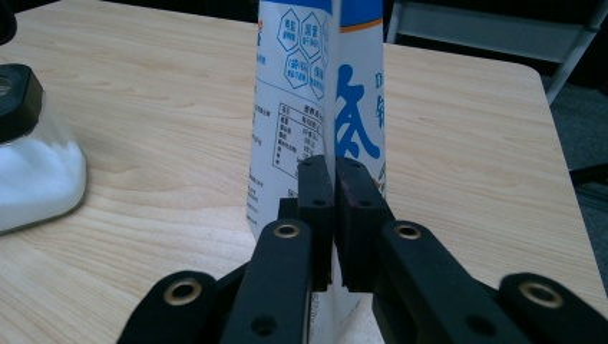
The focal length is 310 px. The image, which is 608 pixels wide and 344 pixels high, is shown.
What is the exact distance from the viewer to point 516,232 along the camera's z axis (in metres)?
0.204

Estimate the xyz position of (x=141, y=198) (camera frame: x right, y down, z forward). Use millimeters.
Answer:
(-119, 20, 227)

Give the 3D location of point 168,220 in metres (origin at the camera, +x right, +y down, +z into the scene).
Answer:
(-0.092, 0.033, 0.213)

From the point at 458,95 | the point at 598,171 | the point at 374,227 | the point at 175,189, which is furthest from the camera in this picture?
the point at 598,171

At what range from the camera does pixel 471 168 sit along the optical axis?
0.819 feet

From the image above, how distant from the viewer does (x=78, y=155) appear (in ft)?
0.751

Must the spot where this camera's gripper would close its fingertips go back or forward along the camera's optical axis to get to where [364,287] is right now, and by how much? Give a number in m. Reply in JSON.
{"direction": "back", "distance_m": 0.032}

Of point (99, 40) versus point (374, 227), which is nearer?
point (374, 227)

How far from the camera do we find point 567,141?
1.258m

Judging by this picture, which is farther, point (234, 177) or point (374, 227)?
point (234, 177)

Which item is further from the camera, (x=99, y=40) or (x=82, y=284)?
(x=99, y=40)

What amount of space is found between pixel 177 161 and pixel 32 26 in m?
0.446

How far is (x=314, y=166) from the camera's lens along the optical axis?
0.100 m

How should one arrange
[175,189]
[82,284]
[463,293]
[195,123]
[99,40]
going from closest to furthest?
1. [463,293]
2. [82,284]
3. [175,189]
4. [195,123]
5. [99,40]

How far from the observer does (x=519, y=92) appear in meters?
0.336

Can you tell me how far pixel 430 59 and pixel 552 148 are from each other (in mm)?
185

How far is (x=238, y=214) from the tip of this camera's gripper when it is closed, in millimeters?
120

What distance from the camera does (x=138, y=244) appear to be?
199 millimetres

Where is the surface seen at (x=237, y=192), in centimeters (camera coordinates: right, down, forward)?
(-4.9, 1.6, 23.1)

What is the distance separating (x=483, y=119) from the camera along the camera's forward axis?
0.299m

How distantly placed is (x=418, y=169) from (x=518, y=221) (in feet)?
0.248

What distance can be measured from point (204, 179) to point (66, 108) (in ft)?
0.637

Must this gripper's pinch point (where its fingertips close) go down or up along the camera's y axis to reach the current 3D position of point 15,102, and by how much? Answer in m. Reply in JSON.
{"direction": "up", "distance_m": 0.045}

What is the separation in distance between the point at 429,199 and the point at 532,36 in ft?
4.814

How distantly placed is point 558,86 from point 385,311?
5.481 feet

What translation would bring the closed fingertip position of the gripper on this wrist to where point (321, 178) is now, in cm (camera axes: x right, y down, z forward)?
(-0.3, -0.5, -2.0)

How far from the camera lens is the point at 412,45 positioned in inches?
60.85
